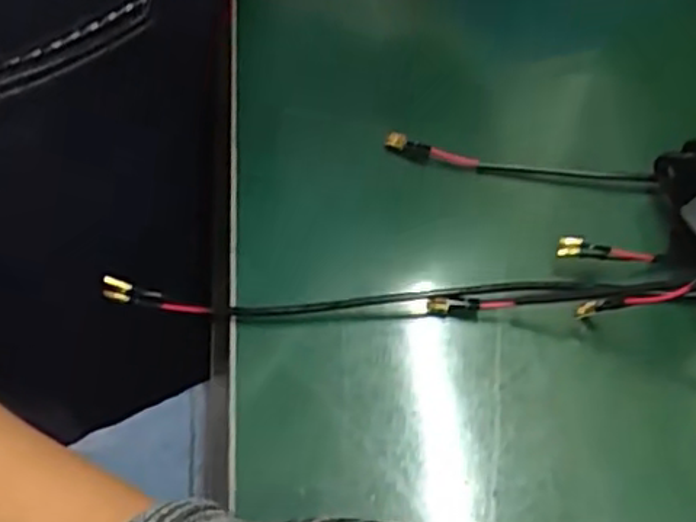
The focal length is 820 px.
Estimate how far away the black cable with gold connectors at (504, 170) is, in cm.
38.9
